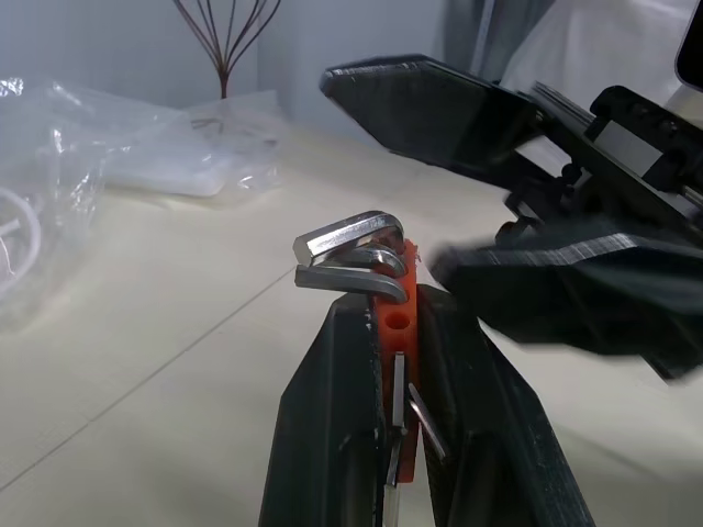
Guess how far the hex key holder located at 398,320 is from the lens. Answer in inches. Answer in JSON. Answer: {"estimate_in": 3.2}
Give the 3D distance separating the hex key holder located at 398,320 and the surface at 452,25. Answer in inches. Answer in JSON. Answer: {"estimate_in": 41.4}
Please compute the straight-line distance between the surface at 587,335 and the surface at 433,355. Answer in inches. Answer in JSON. Answer: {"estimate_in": 1.2}
How far away from the viewer does the surface at 678,213 sit? Answer in inches. Answer in JSON. Answer: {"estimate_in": 3.8}
What's the depth to the surface at 300,275? Answer in inches. Answer in JSON. Answer: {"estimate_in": 3.4}
Guess how far the surface at 385,304 is from the lens. Answer in inches. Answer in JSON. Answer: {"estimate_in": 3.3}
As seen in the photo, which lies farther from the camera: the surface at 433,355 or the surface at 452,25? Answer in JSON. Answer: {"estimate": "surface at 452,25"}
